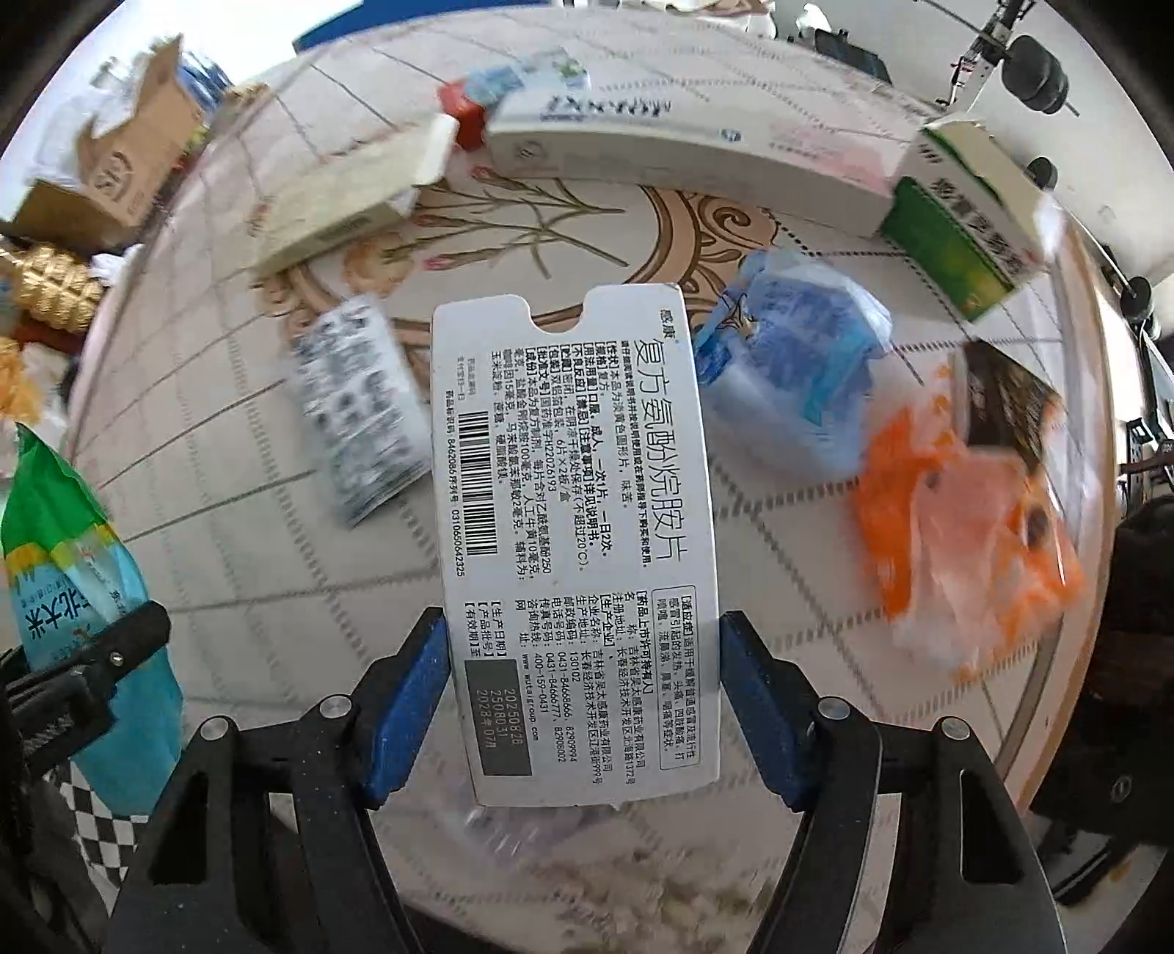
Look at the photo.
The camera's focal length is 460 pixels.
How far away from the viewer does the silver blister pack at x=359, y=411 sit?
Estimated at 17 centimetres.
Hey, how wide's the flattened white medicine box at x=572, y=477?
I'd say 7 centimetres.
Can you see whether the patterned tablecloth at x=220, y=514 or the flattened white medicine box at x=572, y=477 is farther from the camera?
The more distant is the patterned tablecloth.
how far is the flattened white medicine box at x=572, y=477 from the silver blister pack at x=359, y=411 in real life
That's roughly 11 centimetres.
